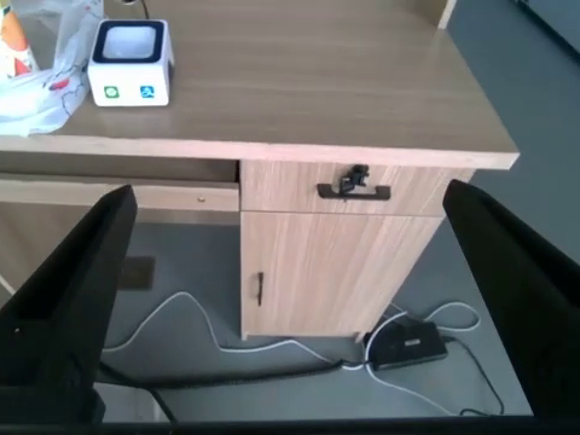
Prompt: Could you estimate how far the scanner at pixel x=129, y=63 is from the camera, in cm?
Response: 45.7 cm.

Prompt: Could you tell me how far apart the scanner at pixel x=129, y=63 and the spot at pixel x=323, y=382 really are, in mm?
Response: 833 mm.

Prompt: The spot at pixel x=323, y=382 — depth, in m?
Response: 0.974 m.

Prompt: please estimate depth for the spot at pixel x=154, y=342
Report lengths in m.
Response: 0.962 m.

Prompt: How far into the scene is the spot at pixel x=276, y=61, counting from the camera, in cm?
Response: 59.2 cm.

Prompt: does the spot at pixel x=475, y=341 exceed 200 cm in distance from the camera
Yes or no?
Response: No.

